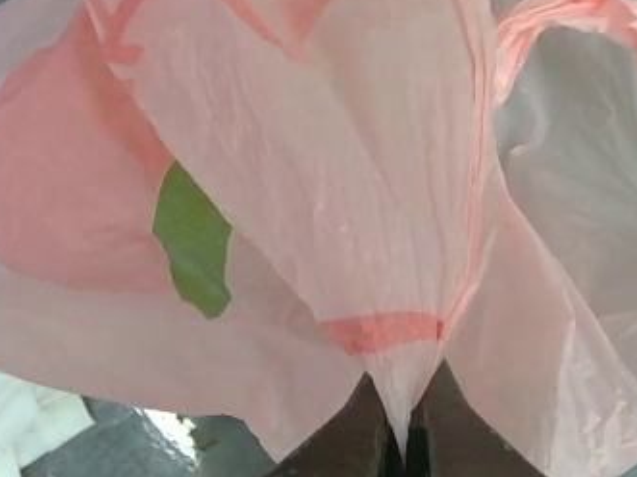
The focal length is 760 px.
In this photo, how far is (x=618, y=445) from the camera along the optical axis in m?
0.140

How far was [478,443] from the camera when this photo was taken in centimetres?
9.1

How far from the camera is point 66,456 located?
0.317 metres

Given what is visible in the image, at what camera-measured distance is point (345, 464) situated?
0.086 m

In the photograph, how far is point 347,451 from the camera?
0.091 metres

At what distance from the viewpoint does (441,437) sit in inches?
3.69

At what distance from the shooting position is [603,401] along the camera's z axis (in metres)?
0.140

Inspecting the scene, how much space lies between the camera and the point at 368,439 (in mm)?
94
